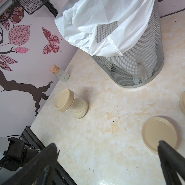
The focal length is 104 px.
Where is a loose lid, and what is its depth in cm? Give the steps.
Position in the image: (159, 134)
Endpoints: (142, 139), (175, 130)
Size in the image = sqrt((175 - 142)^2 + (139 - 130)^2) = 34 px
True size: about 8.2 cm
Distance = focal length * true size / size in the image = 104 * 8.2 / 34 = 25.1 cm
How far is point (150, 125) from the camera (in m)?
0.279
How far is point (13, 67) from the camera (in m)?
0.625
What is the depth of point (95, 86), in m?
0.510
